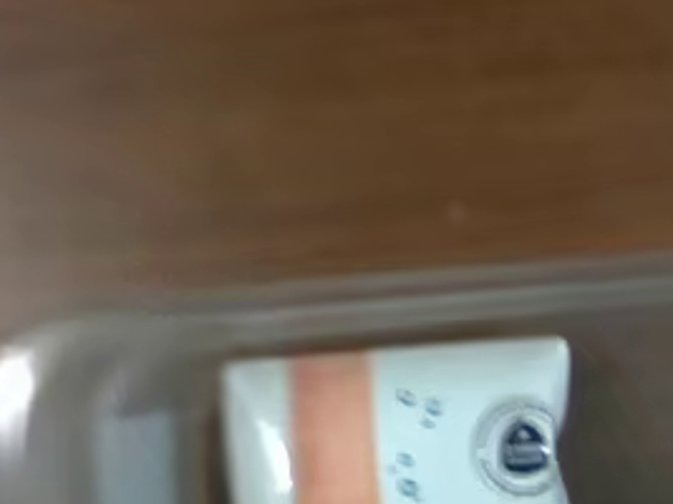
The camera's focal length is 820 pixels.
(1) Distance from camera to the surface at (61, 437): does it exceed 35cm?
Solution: No
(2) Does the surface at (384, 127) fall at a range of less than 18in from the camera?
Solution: Yes
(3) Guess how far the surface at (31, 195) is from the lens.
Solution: I'd say 24.5cm.
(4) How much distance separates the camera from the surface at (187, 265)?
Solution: Around 23.9cm.
